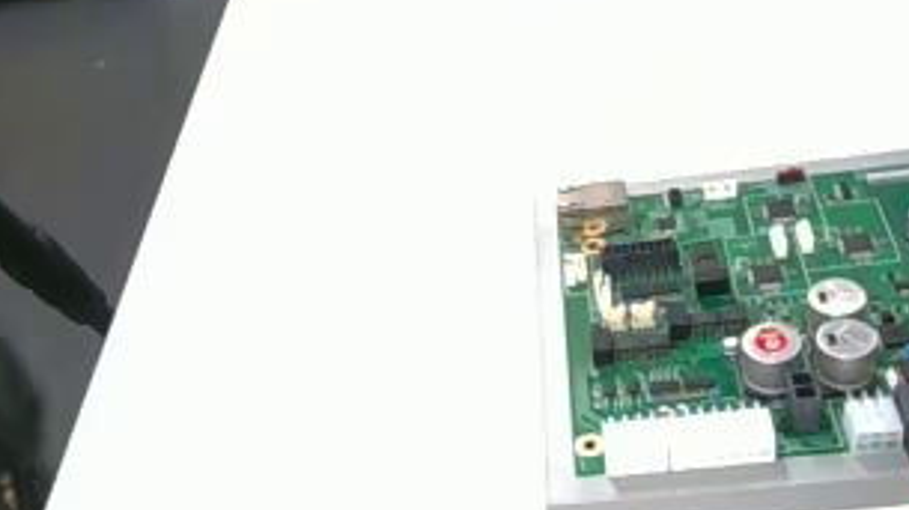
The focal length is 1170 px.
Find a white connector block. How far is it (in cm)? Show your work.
Location: (865, 427)
Edges: (844, 423), (901, 423)
Size in pixels = 901 − 844 = 57 px
Actual size ≈ 1.6 cm
Depth = focal length × actual size ÷ size in pixels = 1170 × 1.6 ÷ 57 = 32.8 cm
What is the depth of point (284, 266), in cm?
71.1
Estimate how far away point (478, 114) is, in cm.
80.3
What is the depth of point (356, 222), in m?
0.731
